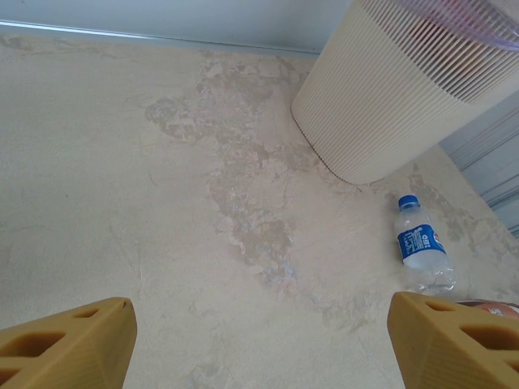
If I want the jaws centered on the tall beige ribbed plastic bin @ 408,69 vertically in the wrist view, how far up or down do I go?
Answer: The vertical component of the tall beige ribbed plastic bin @ 408,69's offset from the gripper axis, in the wrist image, is 4.1 centimeters up.
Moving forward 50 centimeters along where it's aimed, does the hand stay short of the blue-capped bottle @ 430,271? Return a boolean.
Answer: False
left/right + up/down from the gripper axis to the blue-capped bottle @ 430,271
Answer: To line the gripper up with the blue-capped bottle @ 430,271 in its own frame, it should move 23.0 centimeters right and 20.7 centimeters down.
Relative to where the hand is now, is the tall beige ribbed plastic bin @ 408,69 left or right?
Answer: In this image, the tall beige ribbed plastic bin @ 408,69 sits on the gripper's right.
